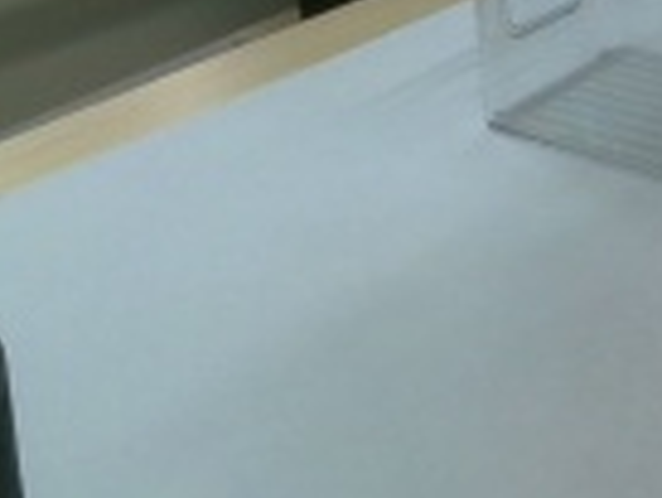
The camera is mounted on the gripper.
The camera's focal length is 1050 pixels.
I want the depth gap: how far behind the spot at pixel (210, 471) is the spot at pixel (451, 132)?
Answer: Roughly 14.8 cm farther from the camera.
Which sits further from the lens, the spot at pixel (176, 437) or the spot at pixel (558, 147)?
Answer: The spot at pixel (558, 147) is further.
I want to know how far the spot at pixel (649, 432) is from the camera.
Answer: 24.8 cm or so.
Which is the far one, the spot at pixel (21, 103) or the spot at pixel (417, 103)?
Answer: The spot at pixel (21, 103) is more distant.
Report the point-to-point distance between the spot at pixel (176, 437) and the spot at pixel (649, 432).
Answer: Somewhere around 11.9 cm.
